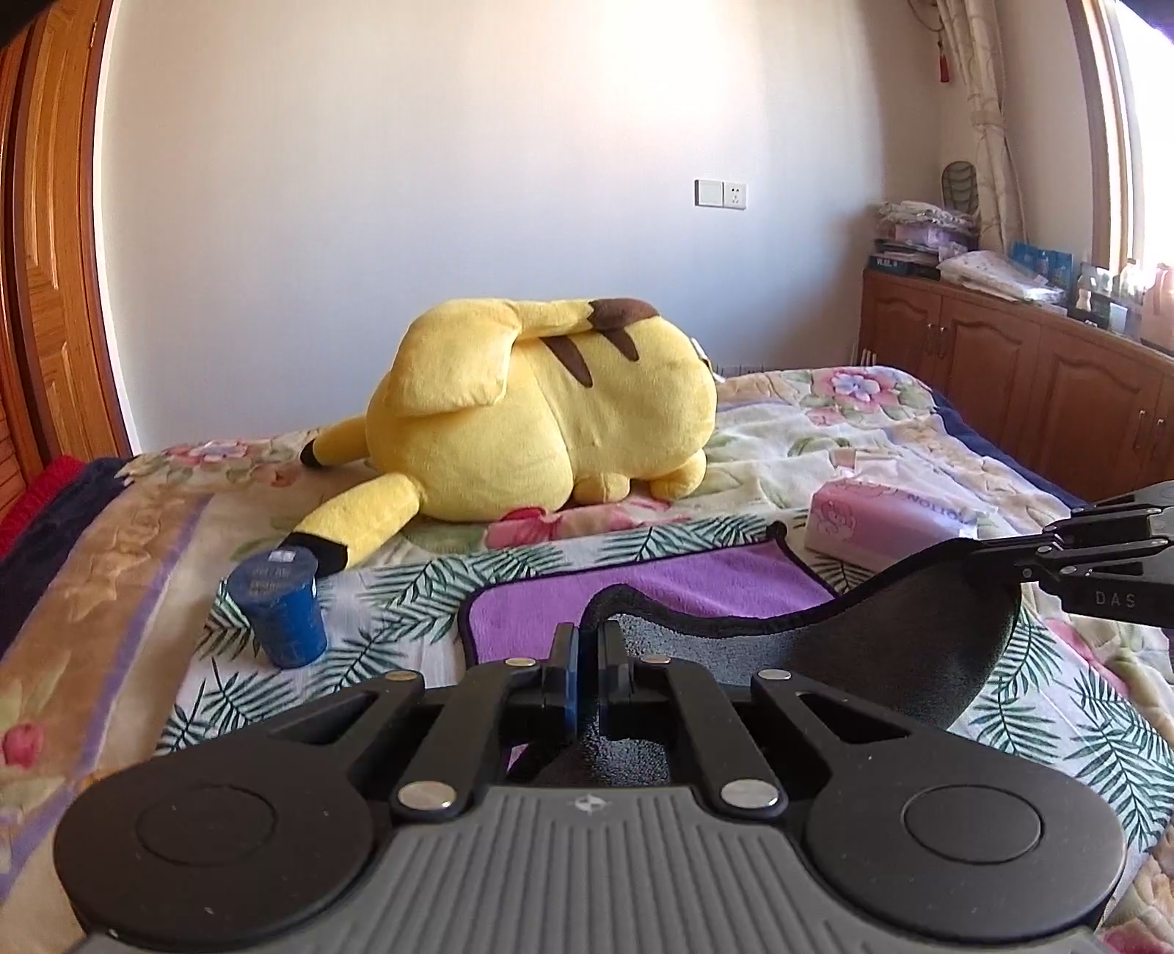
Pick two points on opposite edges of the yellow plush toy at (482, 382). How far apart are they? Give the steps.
Physical size ≈ 21.9 cm
Edges: (465, 300), (511, 511)
Apparent size = √((511 - 465)² + (511 - 300)²) = 216 px
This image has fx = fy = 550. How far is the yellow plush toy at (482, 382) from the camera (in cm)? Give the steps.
Depth = focal length × physical size / apparent size = 550 × 21.9 / 216 = 55.8 cm
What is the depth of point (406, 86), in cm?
108.7
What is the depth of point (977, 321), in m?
1.197
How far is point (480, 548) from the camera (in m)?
0.508
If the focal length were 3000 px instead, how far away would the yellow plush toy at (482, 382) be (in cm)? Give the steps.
Depth = focal length × physical size / apparent size = 3000 × 21.9 / 216 = 304.2 cm
